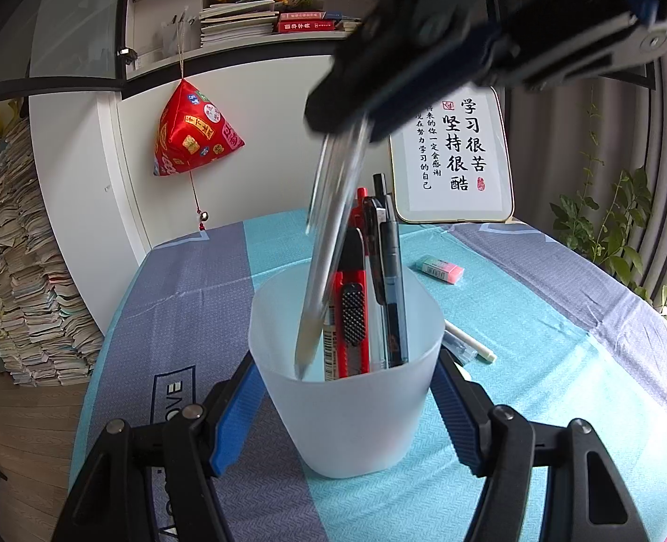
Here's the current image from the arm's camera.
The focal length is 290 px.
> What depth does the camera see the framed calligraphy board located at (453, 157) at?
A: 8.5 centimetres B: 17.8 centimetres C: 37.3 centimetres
C
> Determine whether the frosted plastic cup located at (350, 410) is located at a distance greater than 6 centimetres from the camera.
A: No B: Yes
B
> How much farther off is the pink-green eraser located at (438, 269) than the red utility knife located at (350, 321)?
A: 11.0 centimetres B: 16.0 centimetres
B
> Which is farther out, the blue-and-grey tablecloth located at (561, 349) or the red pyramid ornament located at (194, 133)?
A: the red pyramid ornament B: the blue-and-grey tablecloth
A
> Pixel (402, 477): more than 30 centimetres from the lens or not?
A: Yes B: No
B
